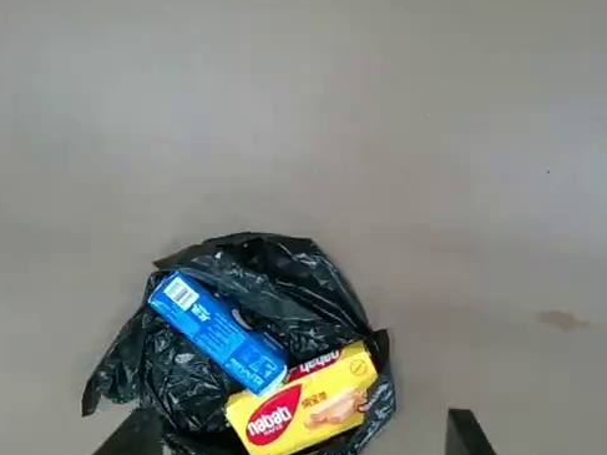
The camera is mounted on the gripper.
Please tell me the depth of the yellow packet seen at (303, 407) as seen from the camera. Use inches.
23.9 in.
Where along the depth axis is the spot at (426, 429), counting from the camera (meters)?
0.637 m.
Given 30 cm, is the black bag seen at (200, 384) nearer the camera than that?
No.
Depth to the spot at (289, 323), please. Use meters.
0.602 m.
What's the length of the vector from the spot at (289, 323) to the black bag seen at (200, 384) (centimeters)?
15.8 cm.
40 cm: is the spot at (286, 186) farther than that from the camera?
Yes.
